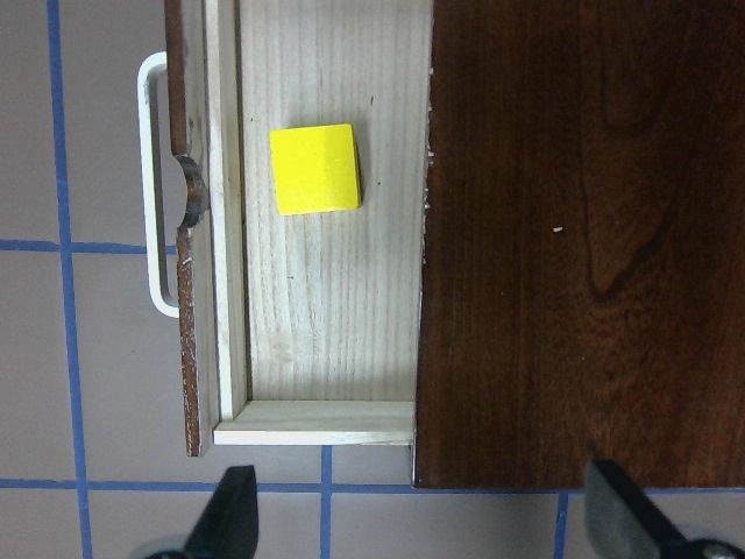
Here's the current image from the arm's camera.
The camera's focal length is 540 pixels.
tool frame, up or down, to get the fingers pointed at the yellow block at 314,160 up
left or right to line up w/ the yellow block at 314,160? left
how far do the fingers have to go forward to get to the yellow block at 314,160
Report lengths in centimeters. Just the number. 17.3
